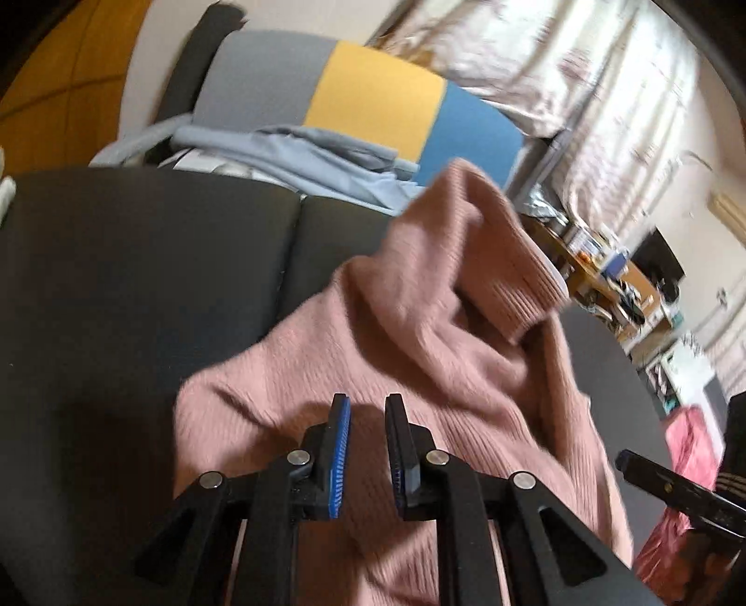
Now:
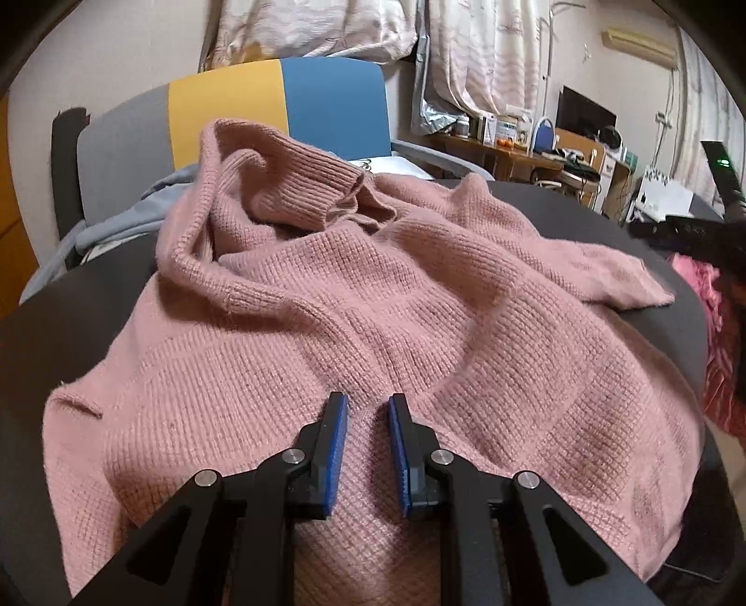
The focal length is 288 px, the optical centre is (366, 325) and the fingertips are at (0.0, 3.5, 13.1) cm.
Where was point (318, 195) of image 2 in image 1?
[525, 302]
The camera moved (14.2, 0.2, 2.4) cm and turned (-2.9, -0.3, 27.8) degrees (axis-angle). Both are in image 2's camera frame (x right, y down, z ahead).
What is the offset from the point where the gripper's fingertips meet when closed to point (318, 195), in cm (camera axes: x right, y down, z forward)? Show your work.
Match in image 1: (525, 302)
Lens distortion: too large to triangulate
Estimated depth ≈ 19.1 cm
Right of the camera ≈ -3.5 cm
Down from the camera ≈ -9.4 cm
Offset = (right, down, depth) - fingertips = (-3.5, -9.4, 19.1) - (0.0, 3.5, 13.1) = (-3.5, -12.9, 6.0) cm
Between the fingers? no
